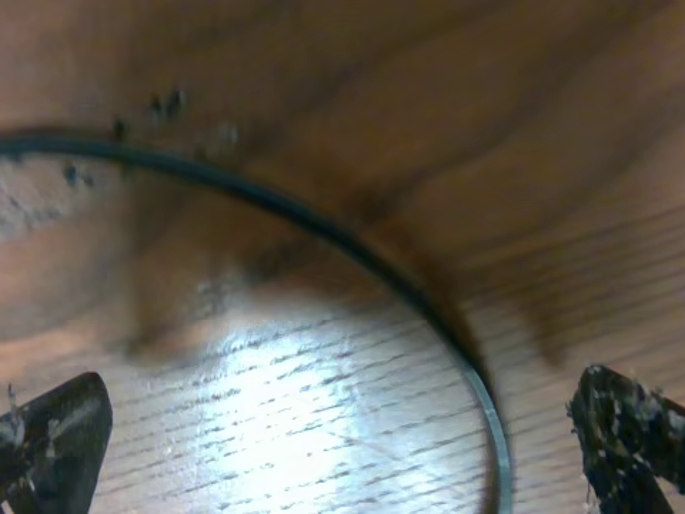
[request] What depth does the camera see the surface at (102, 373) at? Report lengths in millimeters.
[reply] 111 mm
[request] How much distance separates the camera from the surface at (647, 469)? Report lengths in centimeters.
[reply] 7.4 cm
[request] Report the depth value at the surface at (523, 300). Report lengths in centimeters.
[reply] 10.3 cm
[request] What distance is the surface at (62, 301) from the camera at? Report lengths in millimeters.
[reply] 107 mm
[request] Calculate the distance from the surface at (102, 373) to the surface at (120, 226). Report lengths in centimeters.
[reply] 3.7 cm
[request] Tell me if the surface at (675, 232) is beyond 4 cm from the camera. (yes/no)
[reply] yes
